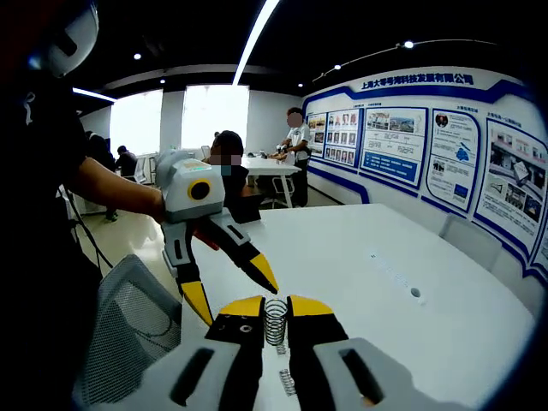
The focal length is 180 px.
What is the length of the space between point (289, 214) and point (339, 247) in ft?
1.057

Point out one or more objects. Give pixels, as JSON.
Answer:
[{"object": "mesh chair", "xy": [128, 317]}]

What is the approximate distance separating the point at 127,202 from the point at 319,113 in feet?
14.364

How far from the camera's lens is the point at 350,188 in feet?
10.219

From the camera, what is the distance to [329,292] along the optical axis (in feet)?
1.355

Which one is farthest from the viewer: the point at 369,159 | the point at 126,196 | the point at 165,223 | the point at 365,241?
the point at 369,159

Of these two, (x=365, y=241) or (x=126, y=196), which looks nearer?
(x=126, y=196)

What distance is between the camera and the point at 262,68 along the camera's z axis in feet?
9.994

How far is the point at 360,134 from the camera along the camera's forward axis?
8.677 ft

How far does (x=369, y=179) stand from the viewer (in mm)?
2627

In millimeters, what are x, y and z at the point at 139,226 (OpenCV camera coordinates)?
(-2059, 215, 2115)

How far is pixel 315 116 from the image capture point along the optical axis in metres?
3.912

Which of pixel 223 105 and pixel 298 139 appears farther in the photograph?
pixel 223 105

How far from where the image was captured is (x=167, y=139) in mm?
3753

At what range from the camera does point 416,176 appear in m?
1.767

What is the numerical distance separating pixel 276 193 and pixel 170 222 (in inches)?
98.93

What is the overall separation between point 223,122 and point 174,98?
5.182 ft

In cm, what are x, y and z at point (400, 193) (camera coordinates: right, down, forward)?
(169.6, -26.1, 206.7)
